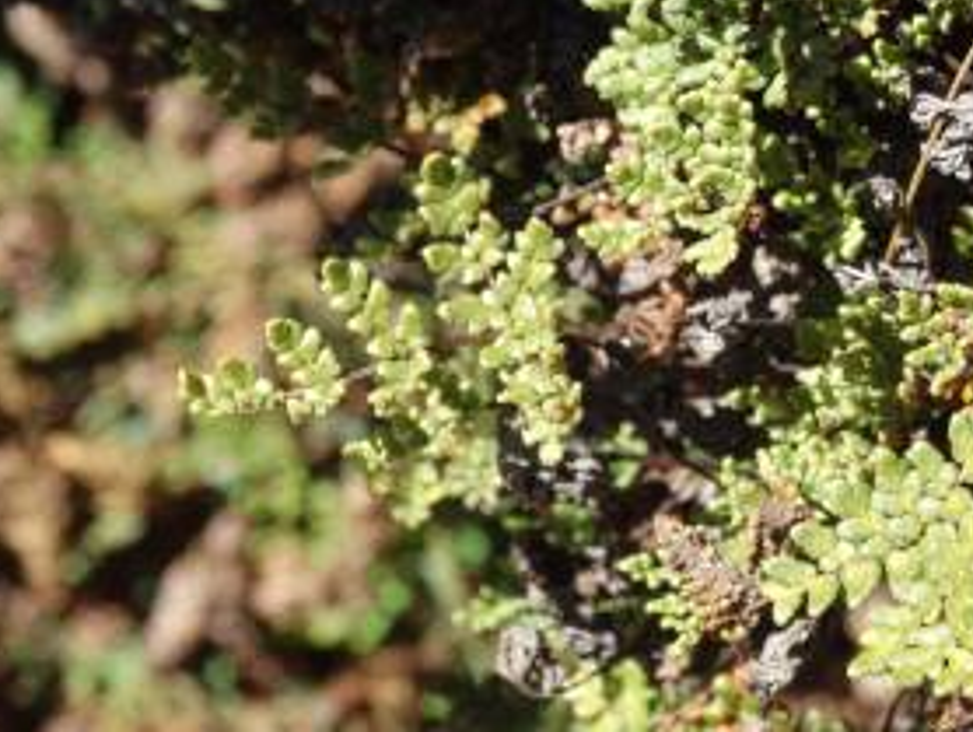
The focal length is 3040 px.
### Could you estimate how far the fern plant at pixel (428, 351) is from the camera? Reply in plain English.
32.5 centimeters.

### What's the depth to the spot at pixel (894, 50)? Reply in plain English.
It's 29.8 centimeters away.

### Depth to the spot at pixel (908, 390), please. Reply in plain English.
It's about 30.9 centimeters away.

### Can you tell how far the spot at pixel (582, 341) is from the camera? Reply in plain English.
Roughly 33.4 centimeters.

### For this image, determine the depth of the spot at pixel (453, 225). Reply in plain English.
Its depth is about 32.0 centimeters.

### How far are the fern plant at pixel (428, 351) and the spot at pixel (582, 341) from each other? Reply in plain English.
Straight line: 1.9 centimeters.

